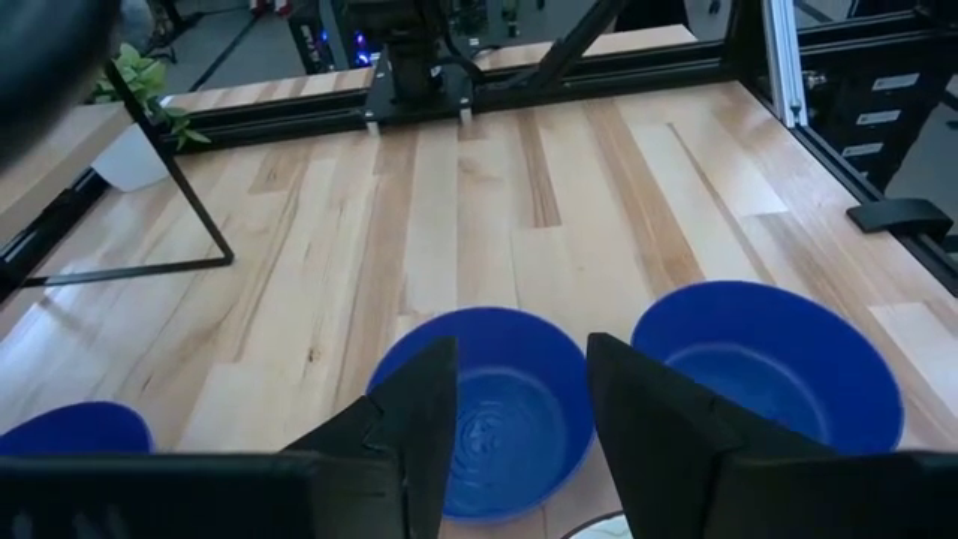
required vertical gripper shift to the blue bowls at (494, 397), wrist frame: 12 cm down
approach-axis distance from the fingertips to the blue bowls: 16 cm
